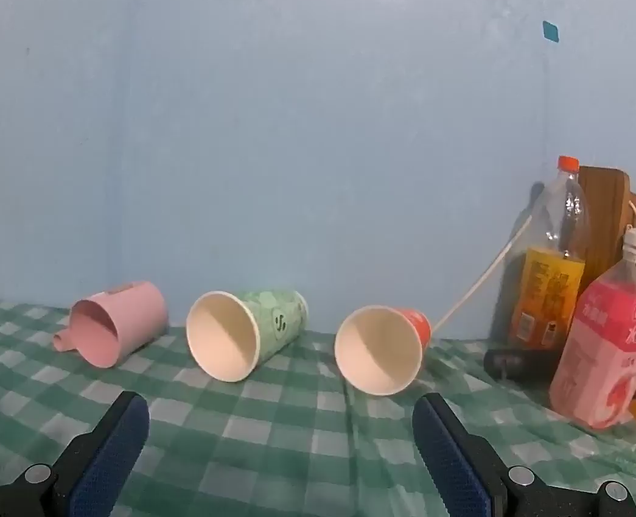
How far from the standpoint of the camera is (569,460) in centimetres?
23.5

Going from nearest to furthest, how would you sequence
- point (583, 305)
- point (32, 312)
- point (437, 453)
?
1. point (437, 453)
2. point (583, 305)
3. point (32, 312)

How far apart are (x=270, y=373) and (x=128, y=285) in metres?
0.175

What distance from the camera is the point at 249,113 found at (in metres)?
0.407

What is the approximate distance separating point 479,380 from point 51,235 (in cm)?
55.7

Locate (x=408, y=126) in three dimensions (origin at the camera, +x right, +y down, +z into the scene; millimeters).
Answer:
(110, -159, 422)

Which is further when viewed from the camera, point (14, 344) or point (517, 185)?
point (517, 185)

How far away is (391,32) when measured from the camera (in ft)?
1.295

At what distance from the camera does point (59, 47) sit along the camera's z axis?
1.182ft

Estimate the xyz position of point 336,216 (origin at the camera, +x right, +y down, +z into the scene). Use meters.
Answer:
(0.022, -0.049, 0.441)

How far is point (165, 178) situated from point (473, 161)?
14.83 inches

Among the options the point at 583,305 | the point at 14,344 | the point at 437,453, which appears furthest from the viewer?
the point at 14,344

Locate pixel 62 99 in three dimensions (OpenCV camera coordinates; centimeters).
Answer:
(-32.5, -22.2, 37.9)

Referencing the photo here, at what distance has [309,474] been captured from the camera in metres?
0.226

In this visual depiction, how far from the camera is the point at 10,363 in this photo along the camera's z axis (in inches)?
10.99

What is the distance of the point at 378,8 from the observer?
15.24 inches

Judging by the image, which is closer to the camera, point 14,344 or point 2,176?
point 14,344

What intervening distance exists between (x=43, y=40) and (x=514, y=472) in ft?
2.047

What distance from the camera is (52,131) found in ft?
1.267

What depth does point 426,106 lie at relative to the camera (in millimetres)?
418

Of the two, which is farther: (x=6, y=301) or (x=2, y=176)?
(x=6, y=301)

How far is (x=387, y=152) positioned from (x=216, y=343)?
288 mm

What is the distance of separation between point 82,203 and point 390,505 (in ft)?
1.544
